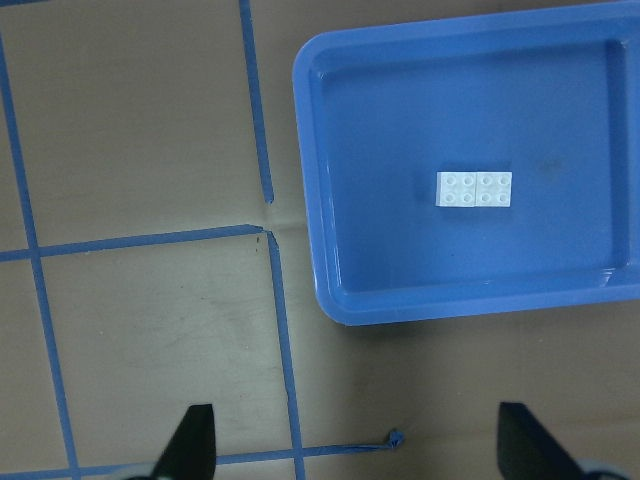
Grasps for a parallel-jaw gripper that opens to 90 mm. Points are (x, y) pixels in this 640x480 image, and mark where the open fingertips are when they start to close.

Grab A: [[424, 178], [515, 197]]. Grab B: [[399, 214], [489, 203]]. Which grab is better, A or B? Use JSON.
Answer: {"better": "A", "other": "finger_hits_object"}

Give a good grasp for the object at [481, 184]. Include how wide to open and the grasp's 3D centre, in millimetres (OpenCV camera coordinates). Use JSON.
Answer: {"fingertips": [[468, 216], [471, 160]], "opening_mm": 53, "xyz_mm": [141, -51, 444]}

